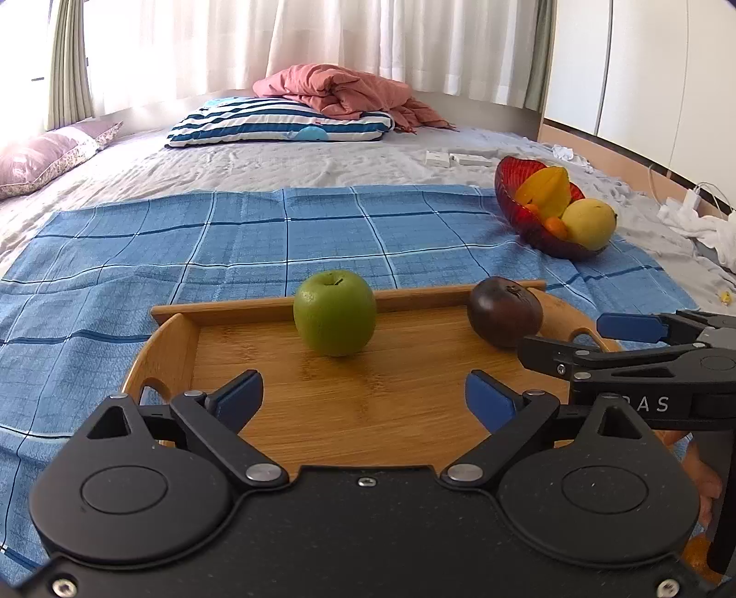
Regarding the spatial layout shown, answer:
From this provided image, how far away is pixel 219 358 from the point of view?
0.24m

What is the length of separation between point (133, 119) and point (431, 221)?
1.51 m

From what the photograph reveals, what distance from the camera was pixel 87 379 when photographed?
0.20 meters

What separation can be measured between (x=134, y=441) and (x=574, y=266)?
0.52 metres

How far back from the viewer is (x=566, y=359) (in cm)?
14.4

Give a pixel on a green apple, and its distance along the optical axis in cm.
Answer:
(335, 313), 21.9 cm

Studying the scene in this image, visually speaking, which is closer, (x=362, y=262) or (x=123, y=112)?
(x=362, y=262)

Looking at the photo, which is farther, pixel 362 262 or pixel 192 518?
pixel 362 262

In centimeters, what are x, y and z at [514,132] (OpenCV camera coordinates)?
(81.7, -86.5, 162.3)

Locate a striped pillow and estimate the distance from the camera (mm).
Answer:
(280,122), 894 mm

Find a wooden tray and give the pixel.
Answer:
[395,405]

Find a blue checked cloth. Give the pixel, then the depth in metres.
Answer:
[230, 240], 0.388 metres

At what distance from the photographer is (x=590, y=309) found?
1.053 feet

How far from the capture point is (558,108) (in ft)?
4.21

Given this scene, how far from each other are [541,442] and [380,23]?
1659mm

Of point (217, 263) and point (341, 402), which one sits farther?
point (217, 263)

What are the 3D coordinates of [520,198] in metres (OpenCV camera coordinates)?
(0.235, -0.138, 0.473)

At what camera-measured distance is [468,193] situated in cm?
56.4

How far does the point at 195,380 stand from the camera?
0.710 ft

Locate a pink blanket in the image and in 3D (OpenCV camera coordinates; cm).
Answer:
(340, 89), at (-7.6, -59.3, 89.9)

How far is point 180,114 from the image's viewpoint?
122.5 centimetres

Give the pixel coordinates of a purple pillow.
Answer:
(42,155)

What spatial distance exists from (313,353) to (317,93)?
90.6 centimetres
